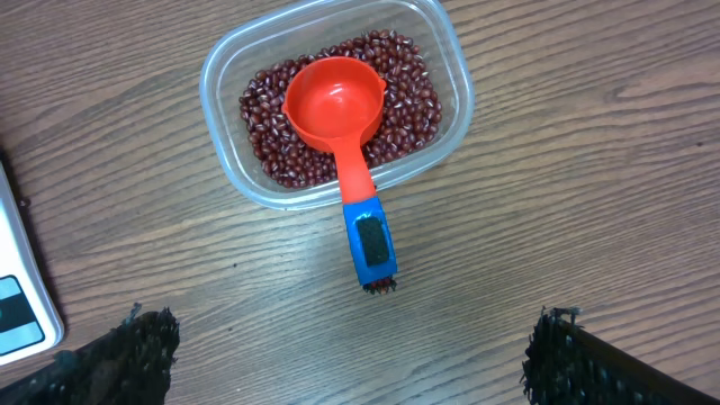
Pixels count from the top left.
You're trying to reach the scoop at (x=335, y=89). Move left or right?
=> left
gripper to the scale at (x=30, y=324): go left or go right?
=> left
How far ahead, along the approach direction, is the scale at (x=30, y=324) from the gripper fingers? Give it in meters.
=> 0.134 meters
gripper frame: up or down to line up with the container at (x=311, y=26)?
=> up
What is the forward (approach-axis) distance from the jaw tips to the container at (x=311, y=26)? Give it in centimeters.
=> 18.1 centimeters
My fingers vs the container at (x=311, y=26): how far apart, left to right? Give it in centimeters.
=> left 3.0 centimeters
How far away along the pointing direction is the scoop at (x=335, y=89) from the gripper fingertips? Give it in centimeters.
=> 19.5 centimeters
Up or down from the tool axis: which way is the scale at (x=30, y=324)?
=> down
